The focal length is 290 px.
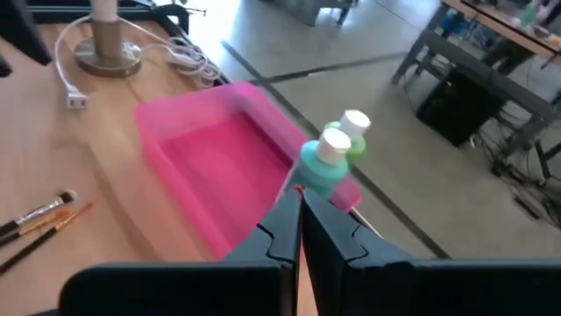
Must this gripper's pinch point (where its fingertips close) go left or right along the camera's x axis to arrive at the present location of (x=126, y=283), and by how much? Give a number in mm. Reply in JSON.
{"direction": "left", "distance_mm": 29}

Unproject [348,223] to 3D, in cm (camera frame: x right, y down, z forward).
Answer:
(1.9, 1.8, 7.7)

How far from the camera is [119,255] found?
0.291 m

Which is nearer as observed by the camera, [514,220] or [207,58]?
[207,58]

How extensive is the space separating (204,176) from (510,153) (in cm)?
281.4

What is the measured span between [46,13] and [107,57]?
0.159 m

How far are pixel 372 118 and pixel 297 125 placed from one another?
28.44 inches

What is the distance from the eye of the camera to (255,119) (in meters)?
0.472

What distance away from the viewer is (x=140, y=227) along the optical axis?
31.7 cm

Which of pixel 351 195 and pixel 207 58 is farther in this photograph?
pixel 207 58

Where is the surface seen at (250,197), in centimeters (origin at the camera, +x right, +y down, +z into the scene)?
(-3.9, 5.8, 38.9)

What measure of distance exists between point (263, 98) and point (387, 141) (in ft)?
6.237

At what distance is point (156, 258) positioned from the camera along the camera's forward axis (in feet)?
0.983

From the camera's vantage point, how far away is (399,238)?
5.084 feet

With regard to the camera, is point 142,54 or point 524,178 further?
point 524,178

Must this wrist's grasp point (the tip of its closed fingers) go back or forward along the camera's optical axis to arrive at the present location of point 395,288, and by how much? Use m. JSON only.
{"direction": "back", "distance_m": 0.066}

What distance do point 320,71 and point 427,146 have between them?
110.0 centimetres

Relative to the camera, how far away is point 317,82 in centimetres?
240.8

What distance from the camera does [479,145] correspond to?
245.5 centimetres

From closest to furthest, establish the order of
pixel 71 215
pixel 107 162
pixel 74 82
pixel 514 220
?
pixel 71 215 < pixel 107 162 < pixel 74 82 < pixel 514 220

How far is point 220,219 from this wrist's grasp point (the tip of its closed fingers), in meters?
0.267

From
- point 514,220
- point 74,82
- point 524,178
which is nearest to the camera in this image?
point 74,82

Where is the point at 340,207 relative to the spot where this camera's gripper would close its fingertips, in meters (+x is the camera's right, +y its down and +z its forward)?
(0.069, 0.049, 0.259)

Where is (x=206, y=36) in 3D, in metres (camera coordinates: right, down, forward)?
(-0.607, -0.992, 2.380)

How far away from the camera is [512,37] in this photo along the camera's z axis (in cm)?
202.7

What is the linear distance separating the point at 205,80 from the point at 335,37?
10.002 ft

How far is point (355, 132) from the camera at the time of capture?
290 millimetres
